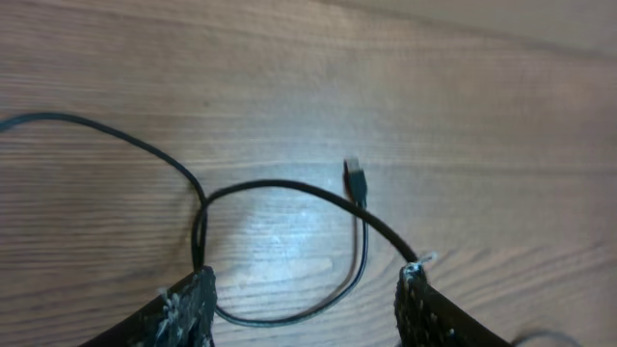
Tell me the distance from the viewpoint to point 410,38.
34.0 cm.
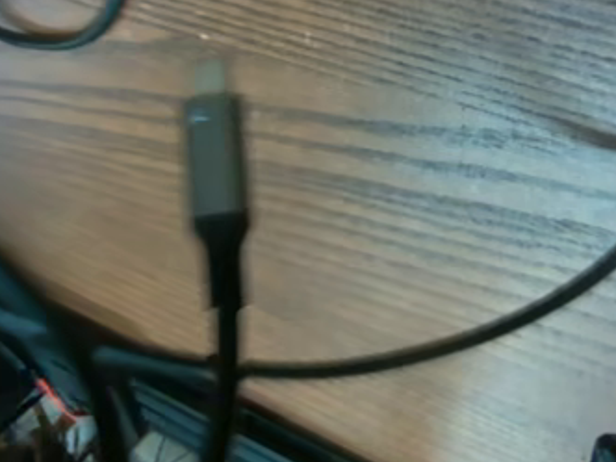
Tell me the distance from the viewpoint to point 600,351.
17.8 cm.
